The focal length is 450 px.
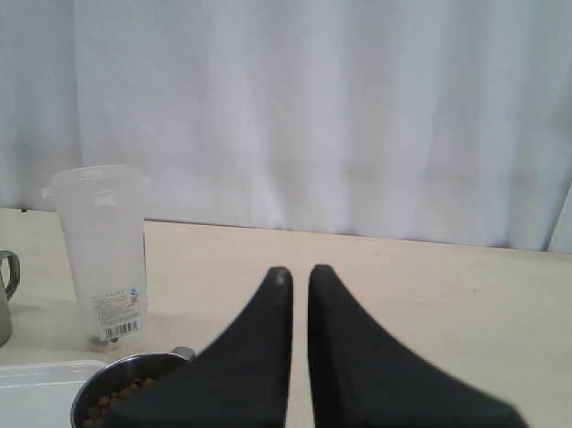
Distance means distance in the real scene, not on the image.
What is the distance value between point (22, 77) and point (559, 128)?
74.2 cm

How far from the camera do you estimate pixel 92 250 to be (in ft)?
1.282

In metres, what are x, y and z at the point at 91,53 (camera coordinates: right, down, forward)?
(-0.267, -0.221, 0.611)

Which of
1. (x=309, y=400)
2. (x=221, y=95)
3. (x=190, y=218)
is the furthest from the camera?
(x=190, y=218)

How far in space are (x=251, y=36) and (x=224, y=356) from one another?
0.569 meters

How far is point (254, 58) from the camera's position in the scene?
1.942ft

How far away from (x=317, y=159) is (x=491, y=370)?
1.126 ft

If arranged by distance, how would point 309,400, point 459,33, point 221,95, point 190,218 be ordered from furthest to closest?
point 190,218 > point 221,95 > point 459,33 > point 309,400

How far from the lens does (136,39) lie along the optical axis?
59.7 cm

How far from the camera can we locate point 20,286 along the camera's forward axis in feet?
1.774

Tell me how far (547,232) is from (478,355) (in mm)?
298

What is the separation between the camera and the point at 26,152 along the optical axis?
0.689 metres

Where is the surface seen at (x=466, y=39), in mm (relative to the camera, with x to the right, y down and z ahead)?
(225, -218, 557)

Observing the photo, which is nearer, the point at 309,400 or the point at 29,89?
the point at 309,400

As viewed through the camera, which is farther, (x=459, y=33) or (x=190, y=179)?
(x=190, y=179)

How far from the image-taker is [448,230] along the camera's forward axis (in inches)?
26.54

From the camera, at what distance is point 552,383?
42.5 cm

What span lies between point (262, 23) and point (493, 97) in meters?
0.315

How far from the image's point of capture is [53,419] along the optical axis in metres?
0.367

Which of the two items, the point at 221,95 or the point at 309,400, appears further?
the point at 221,95

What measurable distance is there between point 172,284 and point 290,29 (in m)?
0.356

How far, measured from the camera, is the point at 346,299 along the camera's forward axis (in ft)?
0.317

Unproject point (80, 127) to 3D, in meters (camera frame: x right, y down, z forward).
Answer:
(-0.303, -0.128, 0.661)
